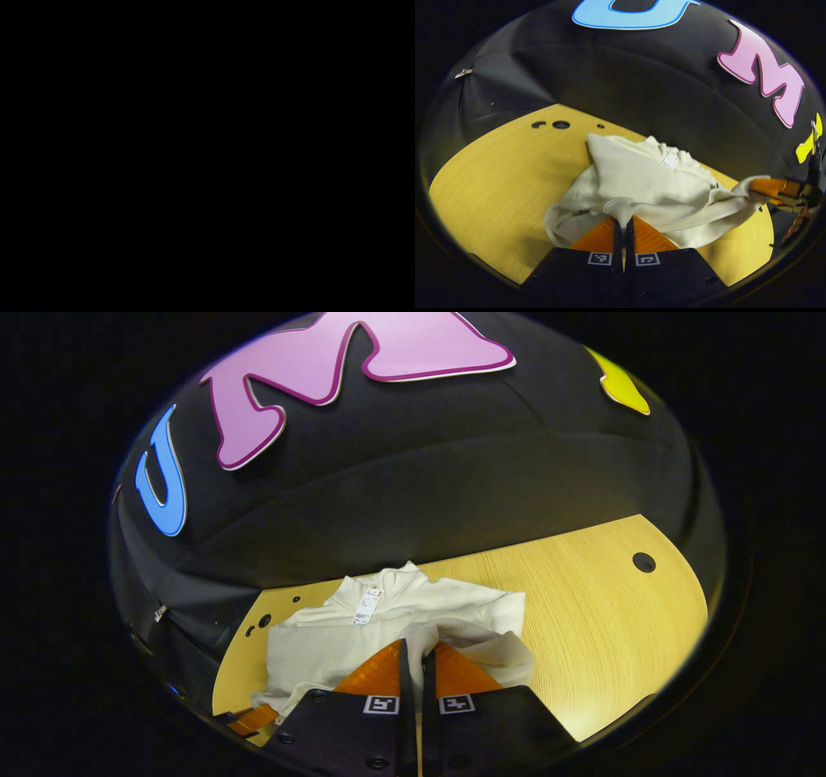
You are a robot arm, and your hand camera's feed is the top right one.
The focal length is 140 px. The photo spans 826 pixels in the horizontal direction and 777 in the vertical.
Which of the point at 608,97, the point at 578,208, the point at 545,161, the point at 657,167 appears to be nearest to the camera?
the point at 578,208

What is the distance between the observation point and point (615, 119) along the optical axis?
0.437 m

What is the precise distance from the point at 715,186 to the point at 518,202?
448 millimetres

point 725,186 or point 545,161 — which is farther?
point 725,186

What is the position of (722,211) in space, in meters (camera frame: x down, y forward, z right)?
(0.091, 0.135, 0.140)

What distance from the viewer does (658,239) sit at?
0.273 feet

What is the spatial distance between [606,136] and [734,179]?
0.540 meters

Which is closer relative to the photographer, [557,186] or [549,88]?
[557,186]

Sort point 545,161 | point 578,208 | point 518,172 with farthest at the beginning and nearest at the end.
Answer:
point 545,161
point 518,172
point 578,208

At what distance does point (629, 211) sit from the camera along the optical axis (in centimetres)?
13.3

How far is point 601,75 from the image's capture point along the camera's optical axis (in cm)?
32.0

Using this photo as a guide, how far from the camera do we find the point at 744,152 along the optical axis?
31.2 cm

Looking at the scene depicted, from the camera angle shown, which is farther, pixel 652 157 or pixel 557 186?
pixel 652 157

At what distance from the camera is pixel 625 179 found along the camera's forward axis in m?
0.239

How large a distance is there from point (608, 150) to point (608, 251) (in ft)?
0.738

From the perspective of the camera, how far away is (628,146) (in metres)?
0.331

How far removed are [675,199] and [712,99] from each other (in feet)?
0.938

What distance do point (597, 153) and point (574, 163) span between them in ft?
0.174

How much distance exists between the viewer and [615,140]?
32.6cm

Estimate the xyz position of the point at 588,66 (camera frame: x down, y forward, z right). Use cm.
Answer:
(-28.2, 30.5, -9.4)

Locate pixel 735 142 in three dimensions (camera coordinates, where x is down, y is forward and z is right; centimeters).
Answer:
(-4.2, 30.8, 35.0)

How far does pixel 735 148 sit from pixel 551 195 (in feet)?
1.652

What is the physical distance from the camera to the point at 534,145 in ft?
0.886
